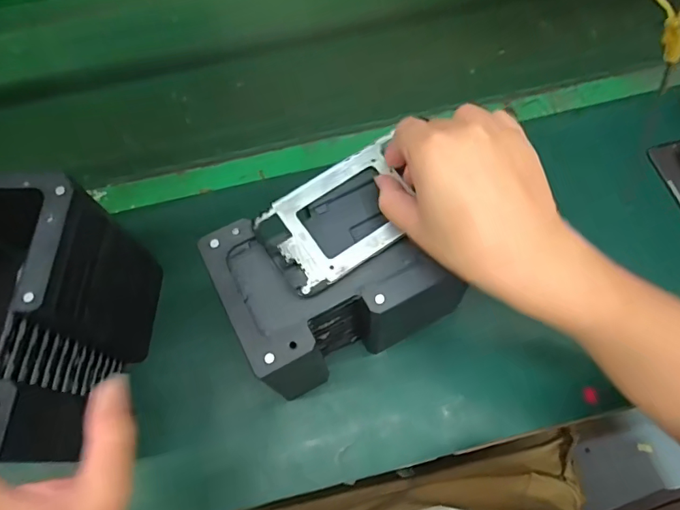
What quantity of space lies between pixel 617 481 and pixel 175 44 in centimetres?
124.6

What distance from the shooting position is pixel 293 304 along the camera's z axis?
0.314 m

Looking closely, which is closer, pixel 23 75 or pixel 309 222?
pixel 309 222

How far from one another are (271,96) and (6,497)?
1.576 feet

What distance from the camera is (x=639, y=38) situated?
57.8 cm

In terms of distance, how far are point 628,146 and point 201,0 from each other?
0.608 metres

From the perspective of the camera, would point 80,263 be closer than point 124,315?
Yes

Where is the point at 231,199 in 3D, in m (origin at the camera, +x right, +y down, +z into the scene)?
(-0.116, -0.060, 0.496)

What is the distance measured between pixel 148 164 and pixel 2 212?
0.154m

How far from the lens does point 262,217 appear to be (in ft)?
1.106

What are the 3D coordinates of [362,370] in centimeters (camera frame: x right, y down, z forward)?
(2.0, 10.4, 41.5)

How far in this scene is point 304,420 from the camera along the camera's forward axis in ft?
1.318

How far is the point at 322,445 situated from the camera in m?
0.394

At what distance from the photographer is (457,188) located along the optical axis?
25.7 centimetres

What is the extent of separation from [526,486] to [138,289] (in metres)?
0.478

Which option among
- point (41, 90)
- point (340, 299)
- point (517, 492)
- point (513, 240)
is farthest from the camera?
point (41, 90)

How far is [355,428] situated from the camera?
39.7cm

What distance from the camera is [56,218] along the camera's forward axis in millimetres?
314

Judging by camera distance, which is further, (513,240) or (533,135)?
(533,135)

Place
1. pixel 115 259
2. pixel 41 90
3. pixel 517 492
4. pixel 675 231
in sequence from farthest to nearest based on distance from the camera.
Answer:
pixel 41 90 > pixel 517 492 > pixel 675 231 > pixel 115 259

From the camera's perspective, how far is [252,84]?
0.578 m

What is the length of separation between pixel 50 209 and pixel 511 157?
0.302 metres

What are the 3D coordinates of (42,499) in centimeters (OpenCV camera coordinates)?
(-14.4, 11.8, 22.4)
